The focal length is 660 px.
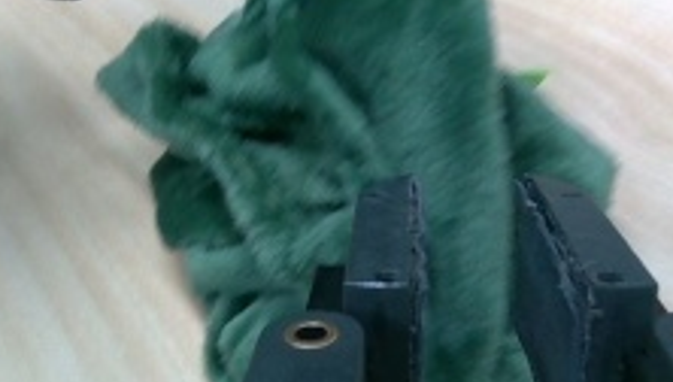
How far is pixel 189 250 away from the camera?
8.53 inches

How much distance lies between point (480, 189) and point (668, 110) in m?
0.134

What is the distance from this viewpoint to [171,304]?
0.745 ft

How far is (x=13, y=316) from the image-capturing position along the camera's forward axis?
24.5cm

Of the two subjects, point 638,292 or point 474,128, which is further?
point 474,128

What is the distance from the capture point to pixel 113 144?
287 mm

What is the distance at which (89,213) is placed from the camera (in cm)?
26.6

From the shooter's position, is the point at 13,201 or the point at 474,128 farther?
the point at 13,201

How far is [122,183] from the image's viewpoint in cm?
27.1

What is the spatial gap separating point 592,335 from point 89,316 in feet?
0.660

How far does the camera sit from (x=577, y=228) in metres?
0.080

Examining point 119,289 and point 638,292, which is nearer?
point 638,292

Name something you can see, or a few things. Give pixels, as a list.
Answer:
- cloth (407, 80)

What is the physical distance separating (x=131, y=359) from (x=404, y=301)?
16.8cm

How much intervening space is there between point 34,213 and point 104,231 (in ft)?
0.122

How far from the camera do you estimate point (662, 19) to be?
0.242m

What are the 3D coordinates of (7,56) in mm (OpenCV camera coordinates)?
(-166, -69, 355)

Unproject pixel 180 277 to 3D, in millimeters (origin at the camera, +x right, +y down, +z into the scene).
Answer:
(-52, 30, 233)
